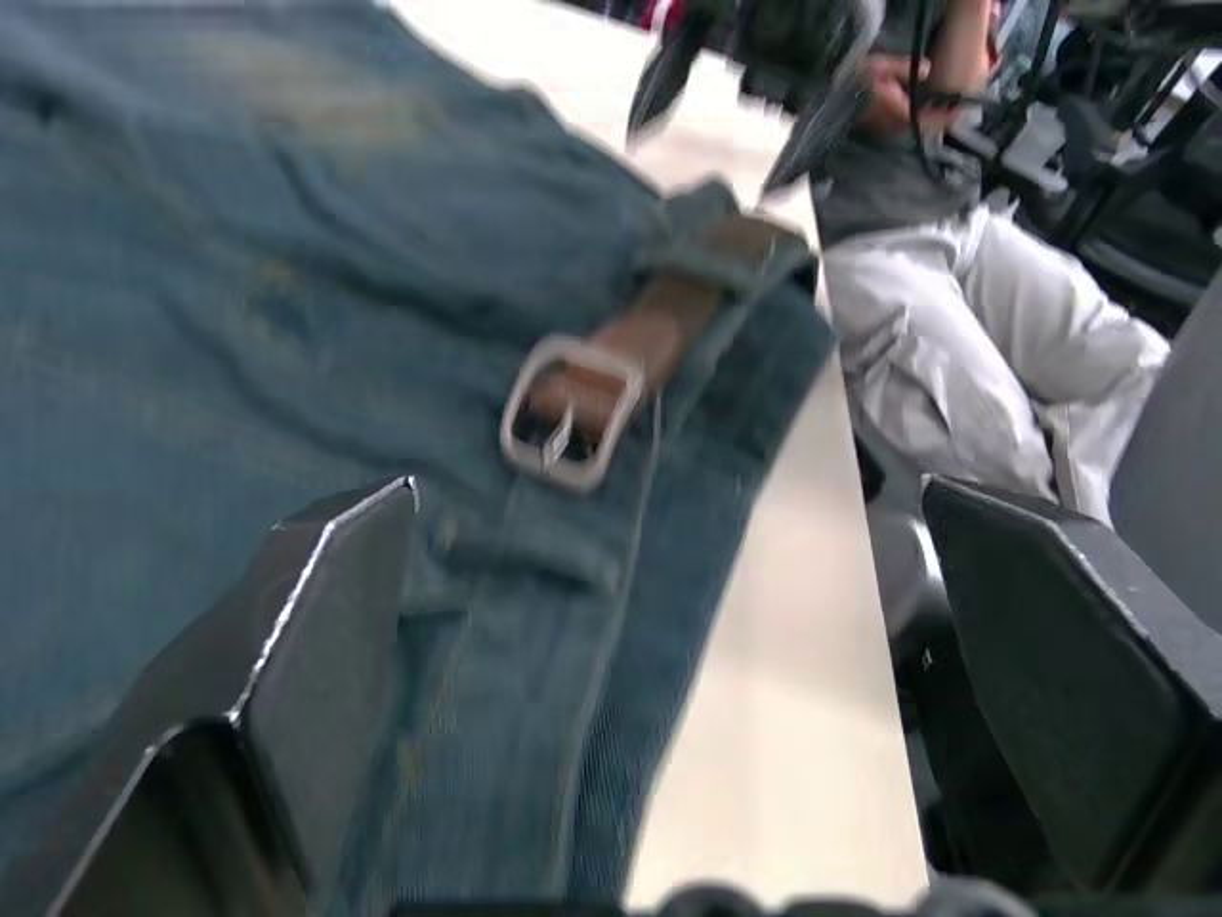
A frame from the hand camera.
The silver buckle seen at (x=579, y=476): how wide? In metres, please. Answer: Approximately 0.040 m
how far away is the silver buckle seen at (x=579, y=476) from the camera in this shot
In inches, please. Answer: Approximately 9.8 in
